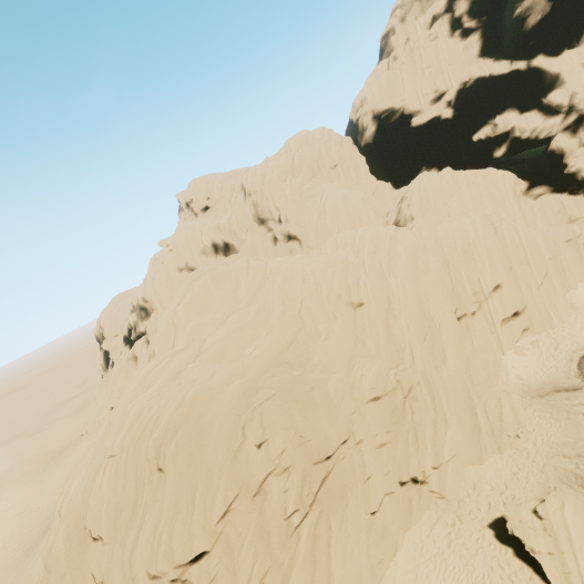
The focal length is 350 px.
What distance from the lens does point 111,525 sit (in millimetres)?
15909

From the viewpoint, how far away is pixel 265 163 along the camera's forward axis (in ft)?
154

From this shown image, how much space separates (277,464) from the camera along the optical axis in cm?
1704

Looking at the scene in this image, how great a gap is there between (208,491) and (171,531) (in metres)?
1.91

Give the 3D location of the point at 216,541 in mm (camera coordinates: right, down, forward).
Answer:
(-3042, 10062, 14978)

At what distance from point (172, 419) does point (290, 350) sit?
8179 millimetres

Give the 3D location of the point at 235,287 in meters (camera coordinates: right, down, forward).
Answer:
(-4.40, -0.41, 27.84)

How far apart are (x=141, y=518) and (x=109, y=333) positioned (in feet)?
186

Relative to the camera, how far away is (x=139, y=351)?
35.8 m

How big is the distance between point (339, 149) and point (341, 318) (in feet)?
110

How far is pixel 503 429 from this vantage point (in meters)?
21.2

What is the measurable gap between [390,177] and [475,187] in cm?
1599

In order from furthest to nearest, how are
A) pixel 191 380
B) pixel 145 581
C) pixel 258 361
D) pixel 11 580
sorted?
pixel 11 580
pixel 258 361
pixel 191 380
pixel 145 581

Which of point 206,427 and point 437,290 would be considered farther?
point 437,290

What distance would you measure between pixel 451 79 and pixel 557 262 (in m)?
27.6

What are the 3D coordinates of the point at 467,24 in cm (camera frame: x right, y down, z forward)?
(2224, -3400, 4282)

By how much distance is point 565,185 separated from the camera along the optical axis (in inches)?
1407

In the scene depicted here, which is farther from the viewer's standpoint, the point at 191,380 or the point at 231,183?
the point at 231,183

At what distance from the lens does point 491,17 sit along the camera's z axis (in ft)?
135

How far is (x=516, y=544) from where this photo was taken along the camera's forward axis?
15.9 meters

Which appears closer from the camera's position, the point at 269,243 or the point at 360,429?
the point at 360,429

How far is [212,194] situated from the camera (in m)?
52.4

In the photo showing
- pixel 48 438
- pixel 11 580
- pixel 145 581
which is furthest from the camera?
pixel 48 438
